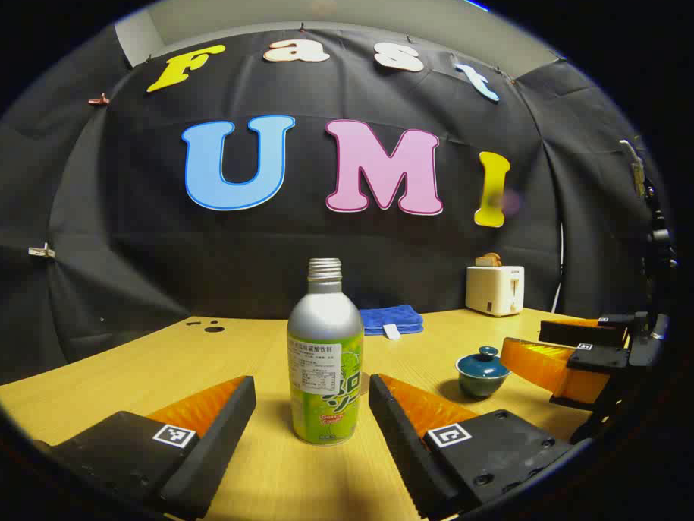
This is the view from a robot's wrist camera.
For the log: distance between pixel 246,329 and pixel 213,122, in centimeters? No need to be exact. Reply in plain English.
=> The estimated distance from pixel 213,122 to pixel 246,329 is 68 centimeters.
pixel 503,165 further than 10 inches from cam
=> Yes.
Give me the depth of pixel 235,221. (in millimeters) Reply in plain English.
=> Pixel 235,221 appears at a camera distance of 588 millimeters.
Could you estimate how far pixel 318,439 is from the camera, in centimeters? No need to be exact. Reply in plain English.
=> Measured from the camera, pixel 318,439 is 17 centimeters away.
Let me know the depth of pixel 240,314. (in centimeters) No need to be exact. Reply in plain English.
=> Pixel 240,314 is at a depth of 65 centimeters.
